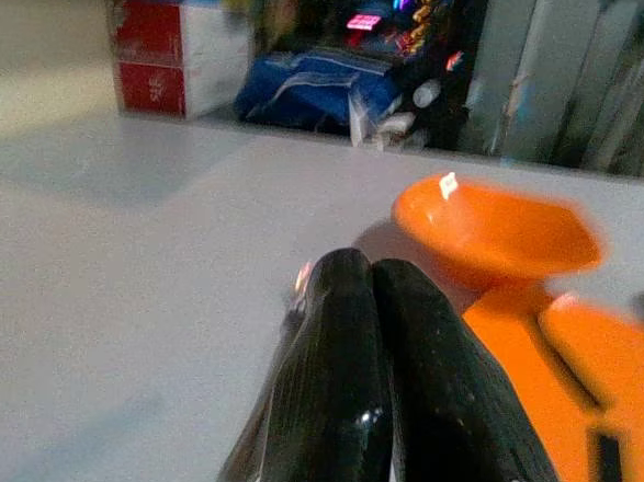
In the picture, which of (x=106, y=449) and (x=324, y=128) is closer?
(x=106, y=449)

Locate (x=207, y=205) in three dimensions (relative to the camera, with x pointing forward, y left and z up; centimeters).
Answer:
(48.1, 12.3, 3.9)

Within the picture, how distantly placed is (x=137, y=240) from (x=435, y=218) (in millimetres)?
284

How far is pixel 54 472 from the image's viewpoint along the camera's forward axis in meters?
0.21

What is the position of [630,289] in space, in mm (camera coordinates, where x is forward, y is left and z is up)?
(385, -275, -44)

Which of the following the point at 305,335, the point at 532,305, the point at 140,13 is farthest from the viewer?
the point at 140,13

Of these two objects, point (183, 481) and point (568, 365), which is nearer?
point (183, 481)

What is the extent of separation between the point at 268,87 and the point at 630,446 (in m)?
0.78

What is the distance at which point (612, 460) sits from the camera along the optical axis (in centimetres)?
22.9

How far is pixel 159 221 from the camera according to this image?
1.442 feet

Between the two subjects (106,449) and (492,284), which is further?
(492,284)

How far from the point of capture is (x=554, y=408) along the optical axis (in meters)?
0.26

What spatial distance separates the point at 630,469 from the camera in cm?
22.5

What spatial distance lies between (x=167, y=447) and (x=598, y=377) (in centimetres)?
26.3

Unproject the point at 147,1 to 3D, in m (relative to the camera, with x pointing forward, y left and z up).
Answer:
(0.831, 0.327, 0.449)

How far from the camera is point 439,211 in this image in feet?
1.46

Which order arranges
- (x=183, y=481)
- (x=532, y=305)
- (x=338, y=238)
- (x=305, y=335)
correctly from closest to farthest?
(x=305, y=335) → (x=183, y=481) → (x=532, y=305) → (x=338, y=238)

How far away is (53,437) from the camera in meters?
0.22

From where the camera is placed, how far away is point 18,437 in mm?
222

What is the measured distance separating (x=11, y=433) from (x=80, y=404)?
0.03 m

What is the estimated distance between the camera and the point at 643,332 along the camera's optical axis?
0.32 m

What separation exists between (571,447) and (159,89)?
889 millimetres

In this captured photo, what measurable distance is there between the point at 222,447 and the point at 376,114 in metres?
0.82
